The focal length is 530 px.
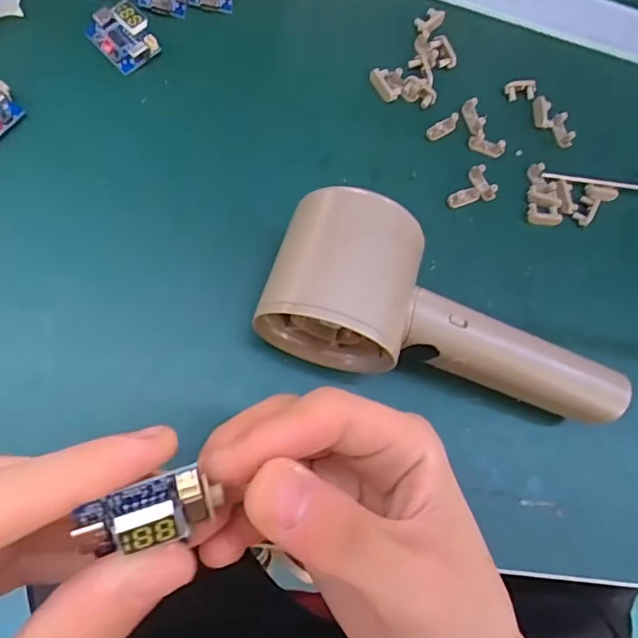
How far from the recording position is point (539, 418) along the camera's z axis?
0.251 m

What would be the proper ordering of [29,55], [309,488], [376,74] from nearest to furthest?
1. [309,488]
2. [29,55]
3. [376,74]

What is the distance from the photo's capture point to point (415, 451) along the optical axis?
0.171m

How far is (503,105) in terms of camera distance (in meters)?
0.293

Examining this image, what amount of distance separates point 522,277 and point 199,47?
0.199 m

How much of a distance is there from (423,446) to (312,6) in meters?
0.239

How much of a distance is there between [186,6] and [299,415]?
223 mm

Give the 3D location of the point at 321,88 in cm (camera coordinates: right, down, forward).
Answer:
(0.1, -11.9, 27.1)

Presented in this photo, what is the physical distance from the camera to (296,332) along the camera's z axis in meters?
0.218

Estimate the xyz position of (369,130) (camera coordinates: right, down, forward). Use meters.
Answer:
(0.026, -0.097, 0.271)

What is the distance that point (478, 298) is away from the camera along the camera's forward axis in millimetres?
263

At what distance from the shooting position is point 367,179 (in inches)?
10.36

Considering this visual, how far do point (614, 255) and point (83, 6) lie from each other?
29.6 cm

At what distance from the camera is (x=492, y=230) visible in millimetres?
271

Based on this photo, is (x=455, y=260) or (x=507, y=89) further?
(x=507, y=89)

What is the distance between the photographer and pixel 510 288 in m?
0.269

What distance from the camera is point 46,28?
9.69 inches

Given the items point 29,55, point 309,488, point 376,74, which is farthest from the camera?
point 376,74

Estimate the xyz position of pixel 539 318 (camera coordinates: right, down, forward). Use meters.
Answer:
(0.112, 0.000, 0.267)

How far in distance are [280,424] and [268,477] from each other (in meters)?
0.018

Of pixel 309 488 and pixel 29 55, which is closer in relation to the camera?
pixel 309 488

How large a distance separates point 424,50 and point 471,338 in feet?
0.562

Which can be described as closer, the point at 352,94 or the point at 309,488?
the point at 309,488
